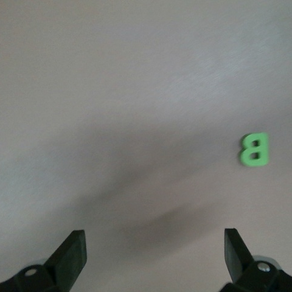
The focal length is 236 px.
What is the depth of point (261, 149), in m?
0.221
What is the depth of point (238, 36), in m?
0.215
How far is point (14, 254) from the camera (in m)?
0.235
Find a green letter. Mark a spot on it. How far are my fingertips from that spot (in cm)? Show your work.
Where the fingertips would meet: at (155, 232), depth ≈ 16.4 cm
Green letter: at (254, 150), depth ≈ 22.1 cm
Ahead = object depth - fingertip depth = 22.1 - 16.4 = 5.7 cm
Right of the fingertips ≈ 8.9 cm
Down from the fingertips ≈ -5.6 cm
Distance = √(ahead² + right² + down²) = √(5.7² + 8.9² + (-5.6)²) = 12.0 cm
